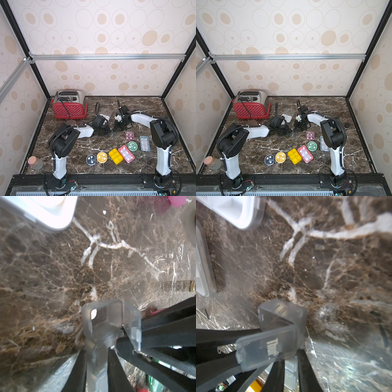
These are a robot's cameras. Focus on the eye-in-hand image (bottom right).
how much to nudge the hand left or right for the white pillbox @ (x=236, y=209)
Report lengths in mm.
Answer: 42mm left
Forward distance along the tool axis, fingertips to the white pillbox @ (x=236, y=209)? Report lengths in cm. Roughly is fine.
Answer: around 4cm
